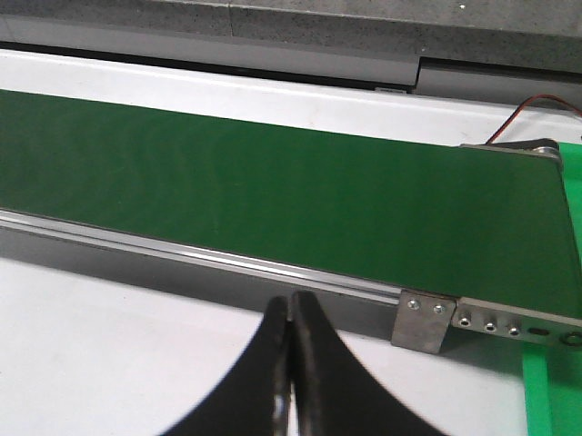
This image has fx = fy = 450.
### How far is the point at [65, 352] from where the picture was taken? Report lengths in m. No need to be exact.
0.33

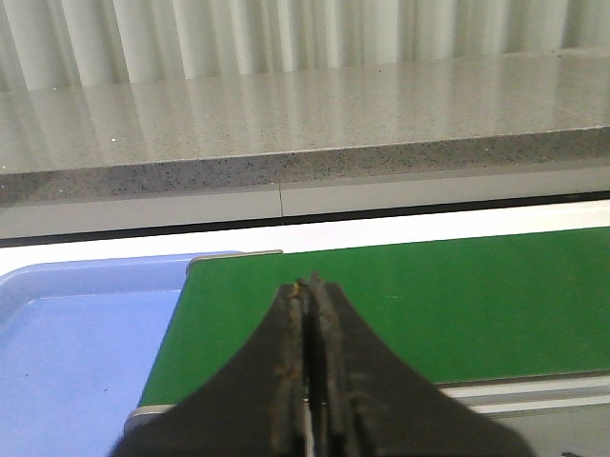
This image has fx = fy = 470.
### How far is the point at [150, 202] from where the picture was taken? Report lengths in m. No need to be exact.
0.56

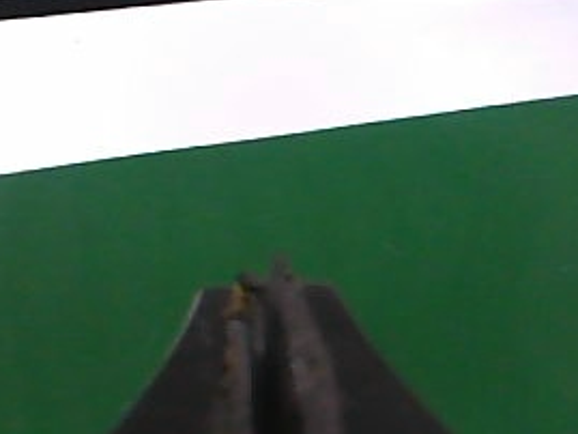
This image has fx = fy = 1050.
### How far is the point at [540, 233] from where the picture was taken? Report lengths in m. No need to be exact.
0.36

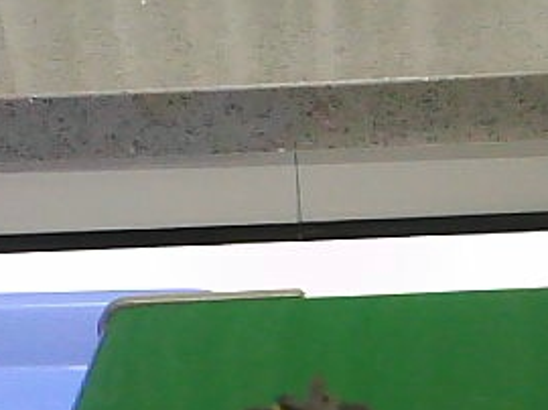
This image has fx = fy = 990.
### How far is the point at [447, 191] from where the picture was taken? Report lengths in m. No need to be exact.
0.57

